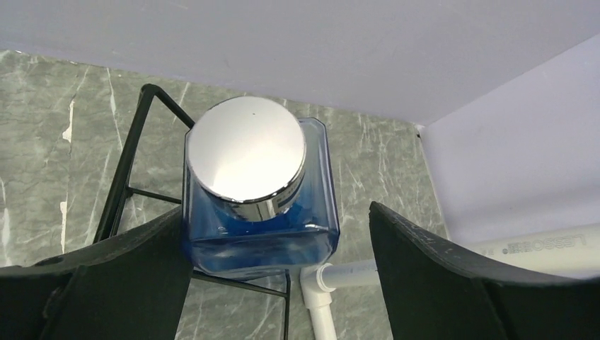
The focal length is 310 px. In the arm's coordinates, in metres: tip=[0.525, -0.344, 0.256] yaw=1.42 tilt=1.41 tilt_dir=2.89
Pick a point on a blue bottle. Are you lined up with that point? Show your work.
Blue bottle: pixel (258, 237)
Going straight down, the gripper lands at: (173, 274)
Offset right in the picture: about -0.027 m, ignoring height (the point only appears right of the landing spot because of the viewpoint)
Offset up in the picture: about -0.026 m, ignoring height (the point only appears above the landing spot because of the viewpoint)
Picture right, in the arm's axes = (cos(yaw), sin(yaw)) = (cos(1.42), sin(1.42)) = (0.150, 0.989)
Picture up, in the arm's axes = (-sin(yaw), cos(yaw)) = (-0.989, 0.150)
Move = offset right * picture right + offset up * picture up = -0.027 * (0.150, 0.989) + (-0.026) * (-0.989, 0.150) = (0.022, -0.031) m
New position = tip + move = (0.525, -0.344) + (0.022, -0.031) = (0.547, -0.375) m
Length of the move = sqrt(0.022^2 + (-0.031)^2) = 0.038 m
Lined up (within 0.02 m)? 0.038 >= 0.02, so no
